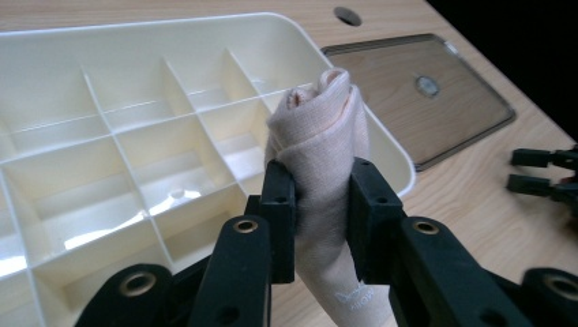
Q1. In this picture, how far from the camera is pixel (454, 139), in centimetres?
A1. approx. 39 centimetres

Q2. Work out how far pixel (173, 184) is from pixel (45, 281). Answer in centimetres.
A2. approx. 10 centimetres

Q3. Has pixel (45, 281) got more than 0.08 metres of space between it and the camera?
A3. yes

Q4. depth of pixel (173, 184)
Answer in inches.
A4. approx. 9 inches

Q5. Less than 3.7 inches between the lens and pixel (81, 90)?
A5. no

